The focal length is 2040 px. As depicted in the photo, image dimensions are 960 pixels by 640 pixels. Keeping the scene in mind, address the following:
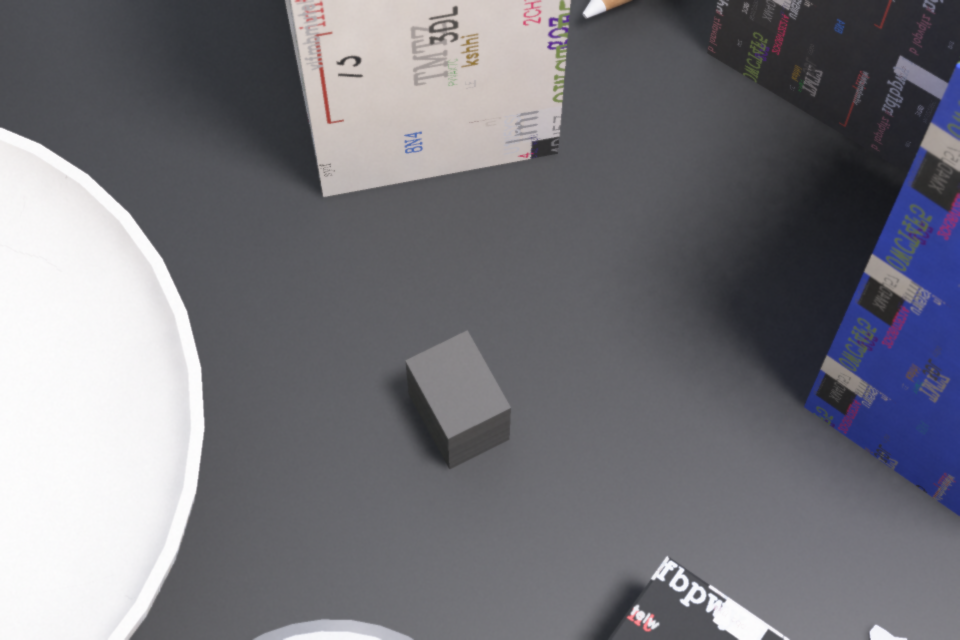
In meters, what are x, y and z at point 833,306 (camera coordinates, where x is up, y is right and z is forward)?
(0.004, 0.100, 0.575)

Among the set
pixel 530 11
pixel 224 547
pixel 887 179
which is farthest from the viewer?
pixel 887 179

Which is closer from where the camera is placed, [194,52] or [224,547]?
[224,547]

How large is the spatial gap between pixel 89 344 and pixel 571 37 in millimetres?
170

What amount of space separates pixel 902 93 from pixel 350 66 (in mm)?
153

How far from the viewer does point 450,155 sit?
1.899ft

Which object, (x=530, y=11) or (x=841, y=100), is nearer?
(x=530, y=11)

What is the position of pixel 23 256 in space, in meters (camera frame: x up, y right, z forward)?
(0.017, -0.125, 0.560)

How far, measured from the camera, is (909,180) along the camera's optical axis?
0.428 m

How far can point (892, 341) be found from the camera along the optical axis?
1.621ft

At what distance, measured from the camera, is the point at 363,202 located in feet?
1.926

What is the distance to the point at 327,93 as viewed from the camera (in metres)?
0.531

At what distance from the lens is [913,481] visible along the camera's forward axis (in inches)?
21.79

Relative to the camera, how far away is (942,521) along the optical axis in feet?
1.811

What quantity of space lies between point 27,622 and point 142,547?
0.039 metres

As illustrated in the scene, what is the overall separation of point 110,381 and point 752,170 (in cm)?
19.3

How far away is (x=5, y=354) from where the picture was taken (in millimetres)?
564
